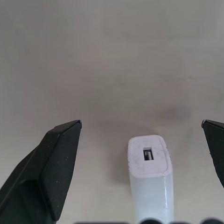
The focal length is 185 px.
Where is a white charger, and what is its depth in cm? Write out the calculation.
Location: (150, 174)
Opposite edges: (130, 181), (172, 178)
Size in the image = √((172 - 130)² + (181 - 178)²) = 42 px
Physical size ≈ 2.1 cm
Depth = focal length × physical size / size in the image = 185 × 2.1 / 42 = 9.2 cm
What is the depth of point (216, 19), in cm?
8.4
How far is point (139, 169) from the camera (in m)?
0.092
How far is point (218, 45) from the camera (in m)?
0.089
